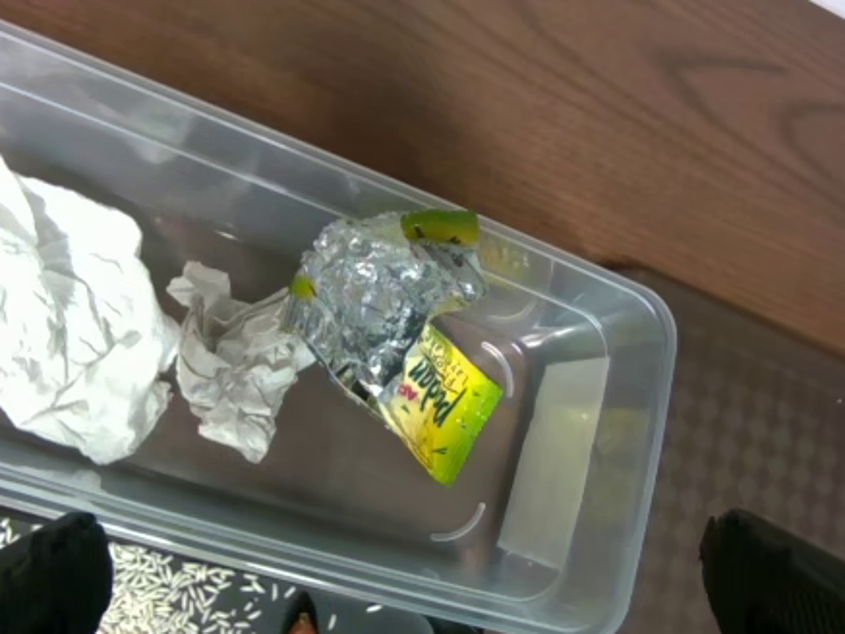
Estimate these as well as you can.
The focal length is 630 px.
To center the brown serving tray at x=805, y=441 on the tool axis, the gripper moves 23.9 centimeters to the right and 15.3 centimeters down.
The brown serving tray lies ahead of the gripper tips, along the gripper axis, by 23.1 centimeters.
